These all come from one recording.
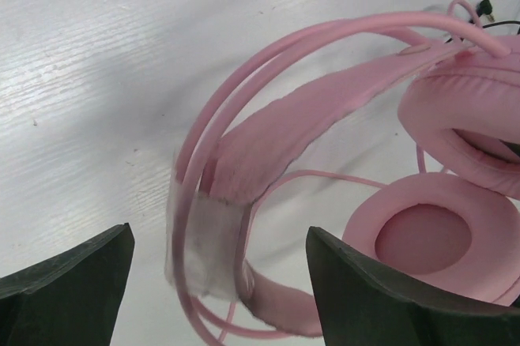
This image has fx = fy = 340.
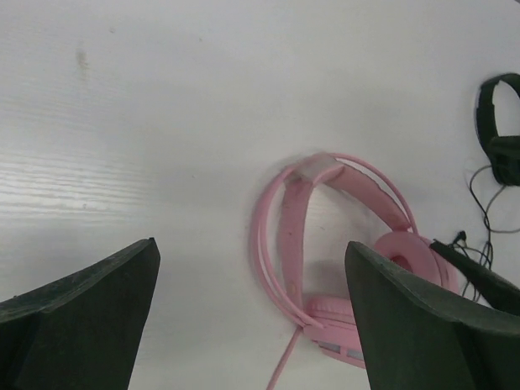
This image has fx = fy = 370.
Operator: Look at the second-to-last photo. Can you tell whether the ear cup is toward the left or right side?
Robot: right
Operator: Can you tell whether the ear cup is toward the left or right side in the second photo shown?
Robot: right
